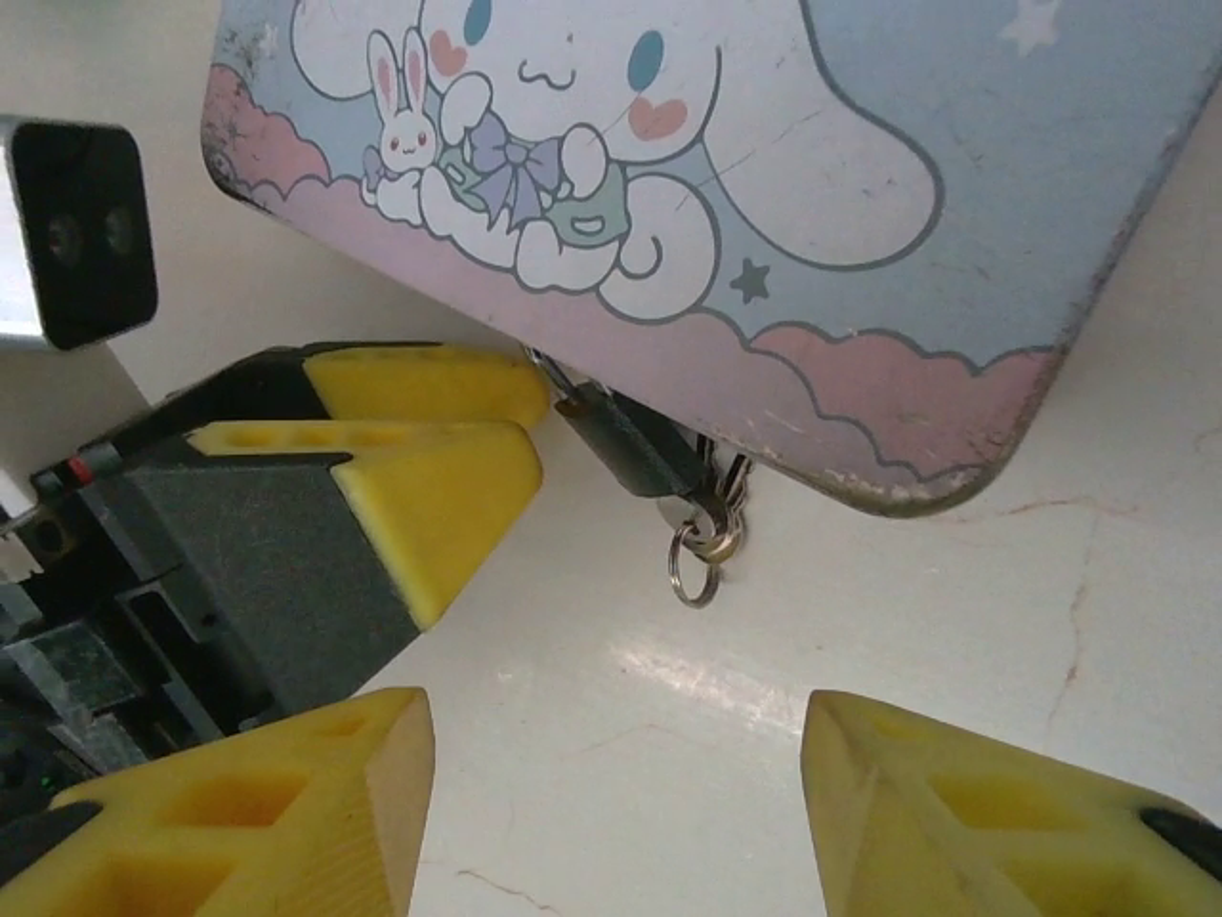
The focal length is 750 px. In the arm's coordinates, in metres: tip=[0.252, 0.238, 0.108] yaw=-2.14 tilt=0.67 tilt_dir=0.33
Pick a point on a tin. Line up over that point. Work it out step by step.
Tin: pixel (802, 172)
Spot straight below the gripper: (831, 580)
Gap right in the image ~ 0.016 m, after correcting for the viewing angle (in raw pixels, the point is left of the landing spot)
Gap up in the image ~ 0.070 m
Image right, in the arm's axes = (cos(yaw), sin(yaw)) = (cos(-2.14), sin(-2.14)) = (-0.539, -0.842)
Image up, in the arm's axes = (-sin(yaw), cos(yaw)) = (0.842, -0.539)
Move = gap right * image right + gap up * image up = 0.016 * (-0.539, -0.842) + 0.070 * (0.842, -0.539) = (0.050, -0.051) m
Goal = tip + move = (0.252, 0.238) + (0.050, -0.051) = (0.302, 0.187) m
Length of the move = sqrt(0.050**2 + (-0.051)**2) = 0.071 m
Lined up before the move (within 0.02 m)? 0.071 >= 0.02, so no
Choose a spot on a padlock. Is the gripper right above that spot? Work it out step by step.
Padlock: pixel (621, 440)
Spot straight below the gripper: (831, 580)
Gap right in the image ~ -0.039 m
Gap up in the image ~ 0.032 m
Image right, in the arm's axes = (cos(yaw), sin(yaw)) = (cos(-2.14), sin(-2.14)) = (-0.539, -0.842)
Image up, in the arm's axes = (-sin(yaw), cos(yaw)) = (0.842, -0.539)
Move = gap right * image right + gap up * image up = -0.039 * (-0.539, -0.842) + 0.032 * (0.842, -0.539) = (0.048, 0.016) m
Goal = tip + move = (0.252, 0.238) + (0.048, 0.016) = (0.300, 0.254) m
Length of the move = sqrt(0.048**2 + 0.016**2) = 0.051 m
Lined up (within 0.02 m)? 0.051 >= 0.02, so no
